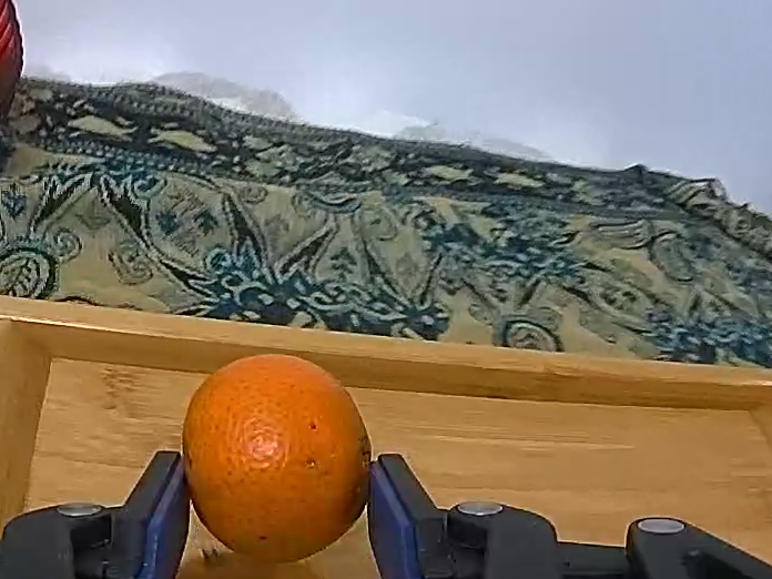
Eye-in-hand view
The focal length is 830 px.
Along the camera's viewing axis, the orange at 272,432 is 14 centimetres out.
The orange at 272,432 is approximately 3 centimetres in width.
Relative to the camera, the wooden tray sits at a depth of 27 centimetres.
